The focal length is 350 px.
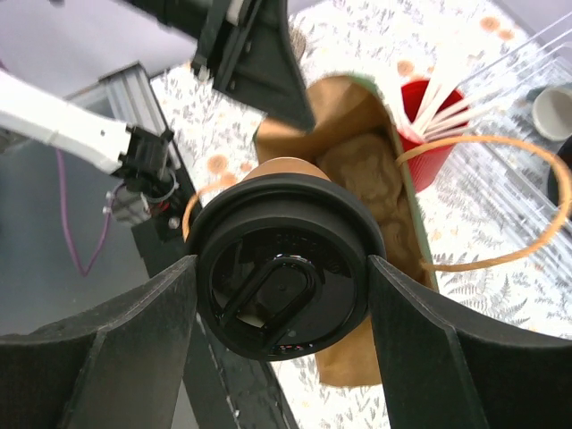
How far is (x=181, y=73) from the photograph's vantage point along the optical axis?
737 mm

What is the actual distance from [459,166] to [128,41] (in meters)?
0.678

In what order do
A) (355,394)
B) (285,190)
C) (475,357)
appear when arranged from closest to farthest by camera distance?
(475,357)
(285,190)
(355,394)

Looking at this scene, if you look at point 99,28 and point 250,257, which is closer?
point 250,257

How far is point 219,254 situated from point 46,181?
708 mm

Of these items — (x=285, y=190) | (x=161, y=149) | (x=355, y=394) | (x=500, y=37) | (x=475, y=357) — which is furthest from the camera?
(x=500, y=37)

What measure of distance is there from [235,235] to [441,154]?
0.423 meters

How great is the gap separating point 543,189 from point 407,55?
1.147 ft

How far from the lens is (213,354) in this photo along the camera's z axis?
53.6cm

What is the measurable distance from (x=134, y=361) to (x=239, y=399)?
1.594ft

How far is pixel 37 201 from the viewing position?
666 millimetres

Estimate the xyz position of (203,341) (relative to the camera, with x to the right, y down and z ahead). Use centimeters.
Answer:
(-12.9, 19.2, 54.4)

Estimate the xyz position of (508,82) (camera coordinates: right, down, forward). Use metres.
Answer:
(0.411, -0.252, 0.643)

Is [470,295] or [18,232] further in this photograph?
[18,232]

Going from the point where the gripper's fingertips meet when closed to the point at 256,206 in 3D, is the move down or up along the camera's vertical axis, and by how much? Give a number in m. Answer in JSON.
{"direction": "up", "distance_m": 0.024}

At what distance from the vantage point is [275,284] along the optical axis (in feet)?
0.468

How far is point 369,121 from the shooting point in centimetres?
31.1

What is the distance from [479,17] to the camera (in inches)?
27.70

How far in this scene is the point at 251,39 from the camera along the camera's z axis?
256mm

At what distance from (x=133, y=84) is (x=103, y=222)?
1.023ft

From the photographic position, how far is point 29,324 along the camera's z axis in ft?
1.916

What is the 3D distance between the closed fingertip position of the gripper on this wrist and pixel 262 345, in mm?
37

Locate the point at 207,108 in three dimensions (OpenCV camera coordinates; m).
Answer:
(-0.156, -0.219, 0.698)

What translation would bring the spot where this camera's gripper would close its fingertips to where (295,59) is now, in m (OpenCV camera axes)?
(0.008, -0.139, 0.115)

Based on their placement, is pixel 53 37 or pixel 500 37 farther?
pixel 500 37

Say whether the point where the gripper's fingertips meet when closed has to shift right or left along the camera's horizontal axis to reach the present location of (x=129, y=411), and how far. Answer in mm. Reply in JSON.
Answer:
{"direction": "left", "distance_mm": 36}

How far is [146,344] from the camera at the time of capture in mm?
91
